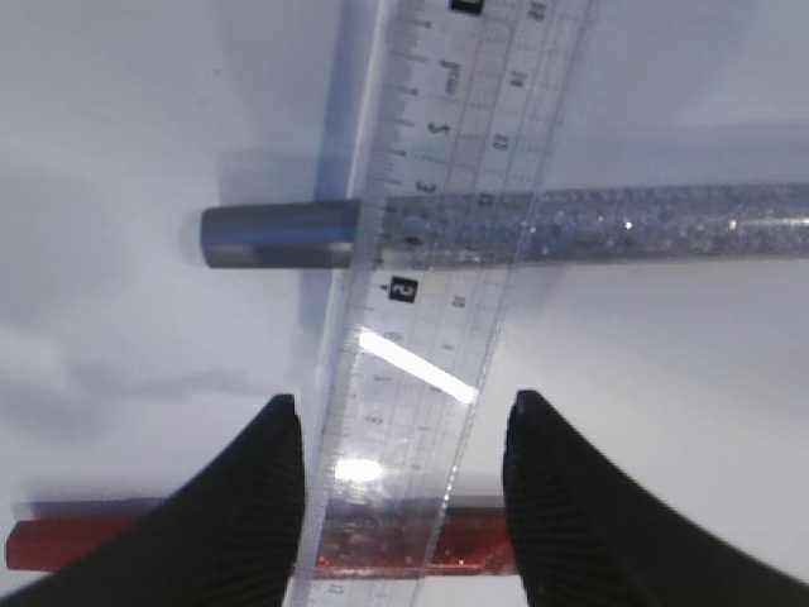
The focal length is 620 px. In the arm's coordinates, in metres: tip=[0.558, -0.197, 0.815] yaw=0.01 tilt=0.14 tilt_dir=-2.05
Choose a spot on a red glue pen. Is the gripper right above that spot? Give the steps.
Red glue pen: pixel (52, 544)
Going straight down, the gripper lands at: (401, 399)
Error right in the image ~ -0.084 m
Error up in the image ~ -0.048 m
Image right, in the arm's axes = (cos(yaw), sin(yaw)) = (cos(0.01), sin(0.01)) = (1.000, 0.010)
Image up, in the arm's axes = (-sin(yaw), cos(yaw)) = (-0.010, 1.000)
Move = error right * image right + error up * image up = -0.084 * (1.000, 0.010) + (-0.048) * (-0.010, 1.000) = (-0.084, -0.049) m
Goal = tip + move = (0.558, -0.197) + (-0.084, -0.049) = (0.474, -0.246) m
Distance to move = sqrt((-0.084)**2 + (-0.049)**2) = 0.097 m
Lined up (within 0.02 m)? 0.097 >= 0.02, so no
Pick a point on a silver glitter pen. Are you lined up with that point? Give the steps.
Silver glitter pen: pixel (632, 221)
Going straight down, the gripper lands at: (401, 399)
Error right in the image ~ 0.041 m
Error up in the image ~ 0.036 m
Image right, in the arm's axes = (cos(yaw), sin(yaw)) = (cos(0.01), sin(0.01)) = (1.000, 0.010)
Image up, in the arm's axes = (-sin(yaw), cos(yaw)) = (-0.010, 1.000)
Move = error right * image right + error up * image up = 0.041 * (1.000, 0.010) + 0.036 * (-0.010, 1.000) = (0.041, 0.036) m
Goal = tip + move = (0.558, -0.197) + (0.041, 0.036) = (0.599, -0.161) m
Distance to move = sqrt(0.041**2 + 0.036**2) = 0.055 m
Lined up (within 0.02 m)? 0.055 >= 0.02, so no
